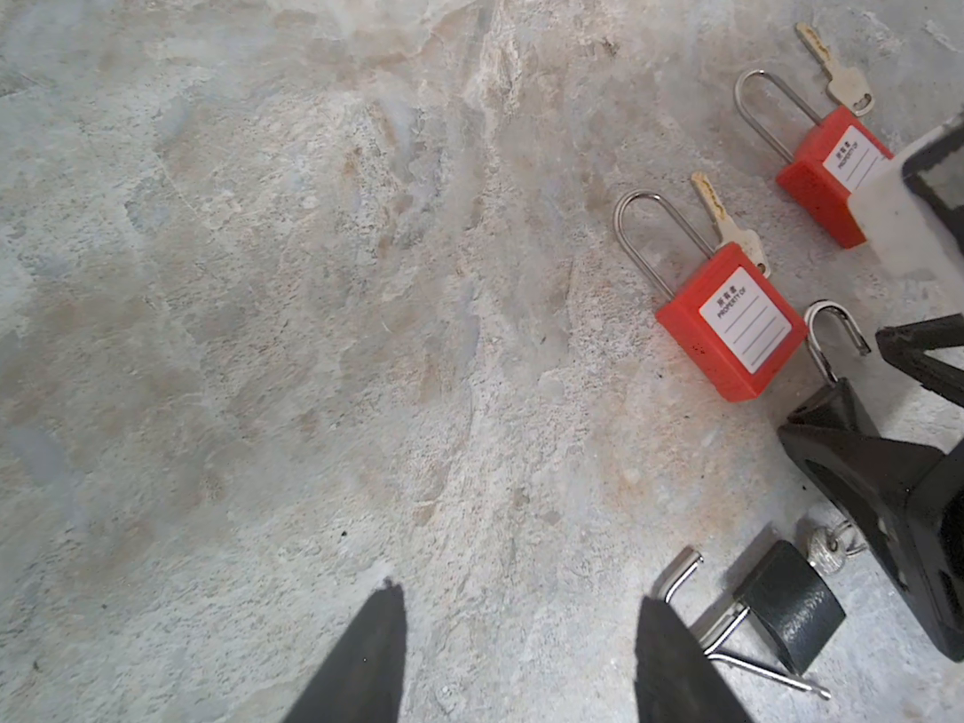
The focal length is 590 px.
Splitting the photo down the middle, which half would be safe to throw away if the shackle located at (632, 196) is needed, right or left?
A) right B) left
B) left
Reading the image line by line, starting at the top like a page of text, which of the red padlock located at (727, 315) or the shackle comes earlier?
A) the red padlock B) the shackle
B) the shackle
